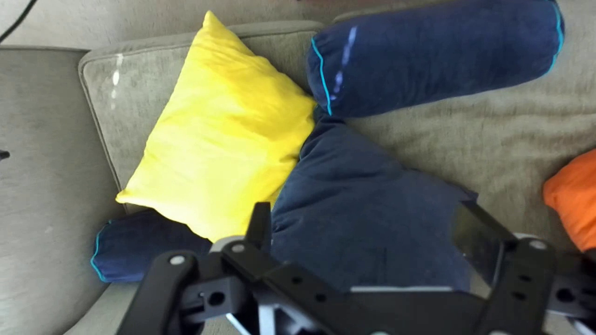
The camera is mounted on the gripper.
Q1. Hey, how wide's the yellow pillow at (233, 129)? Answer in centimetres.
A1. 28.5

